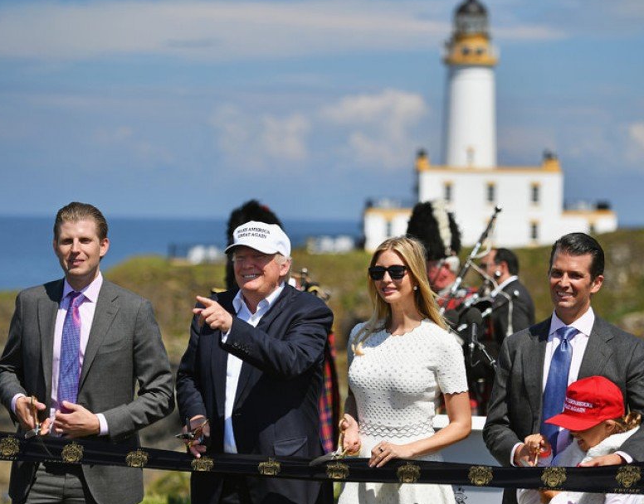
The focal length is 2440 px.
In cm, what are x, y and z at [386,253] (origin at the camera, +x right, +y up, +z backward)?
(32, -1, -1204)

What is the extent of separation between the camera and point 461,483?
11352mm

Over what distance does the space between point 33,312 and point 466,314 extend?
250 inches

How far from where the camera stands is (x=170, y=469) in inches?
473

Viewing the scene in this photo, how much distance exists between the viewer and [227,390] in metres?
11.9

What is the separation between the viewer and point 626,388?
1093 centimetres

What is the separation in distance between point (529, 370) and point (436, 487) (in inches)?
37.5

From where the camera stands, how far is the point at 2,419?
4145 centimetres

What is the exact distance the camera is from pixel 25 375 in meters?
12.3

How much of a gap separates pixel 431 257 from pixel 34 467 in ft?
23.6

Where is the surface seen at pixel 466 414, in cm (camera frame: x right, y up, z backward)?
(70, -79, -1183)

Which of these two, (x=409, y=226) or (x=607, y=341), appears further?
(x=409, y=226)

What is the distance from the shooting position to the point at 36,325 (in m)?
12.2

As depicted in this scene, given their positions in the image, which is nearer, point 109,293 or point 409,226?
point 109,293

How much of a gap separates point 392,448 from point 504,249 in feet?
35.7

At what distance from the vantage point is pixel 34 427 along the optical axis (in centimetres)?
1188

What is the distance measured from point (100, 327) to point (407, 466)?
177 cm

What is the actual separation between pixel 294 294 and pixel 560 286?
1674mm

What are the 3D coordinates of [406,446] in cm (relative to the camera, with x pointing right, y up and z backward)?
(40, -92, -1159)

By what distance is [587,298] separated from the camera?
1119 cm

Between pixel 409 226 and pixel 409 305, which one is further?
pixel 409 226
